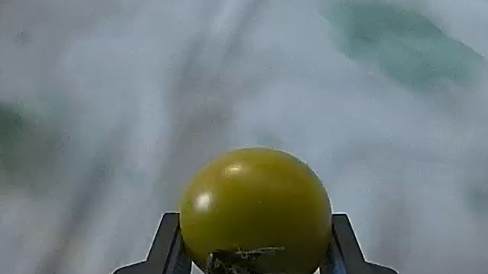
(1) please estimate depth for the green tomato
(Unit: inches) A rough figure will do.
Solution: The camera is separated from the green tomato by 4 inches.
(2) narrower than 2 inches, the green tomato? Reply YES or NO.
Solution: YES
